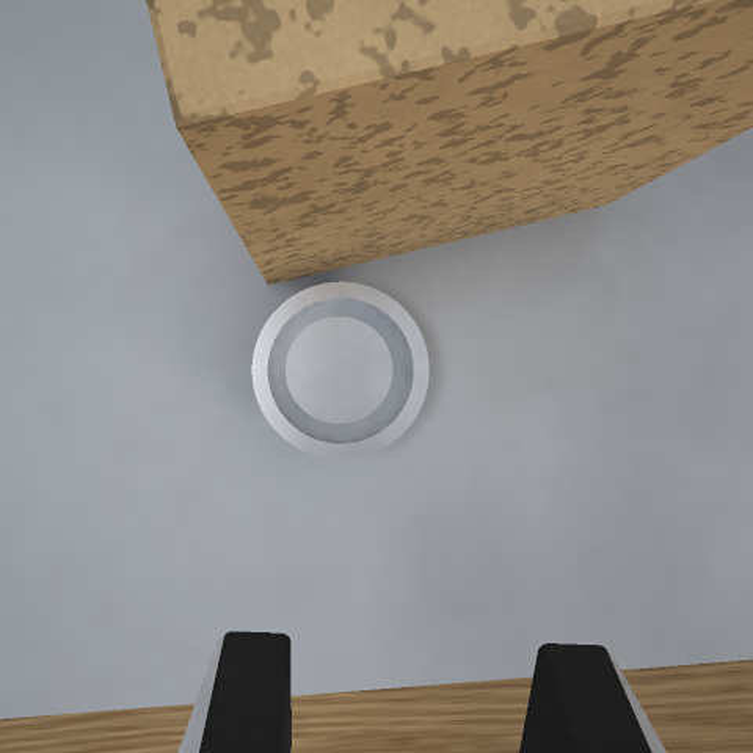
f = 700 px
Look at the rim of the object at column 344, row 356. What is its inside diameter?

about 4.2 centimetres

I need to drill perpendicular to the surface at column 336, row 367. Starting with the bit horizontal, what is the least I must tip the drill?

about 90°

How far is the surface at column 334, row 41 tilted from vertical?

about 90°

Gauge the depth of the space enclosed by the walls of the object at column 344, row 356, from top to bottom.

about 1.2 centimetres

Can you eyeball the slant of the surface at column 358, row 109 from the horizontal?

about 90°

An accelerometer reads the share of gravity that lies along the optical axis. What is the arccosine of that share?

about 5°

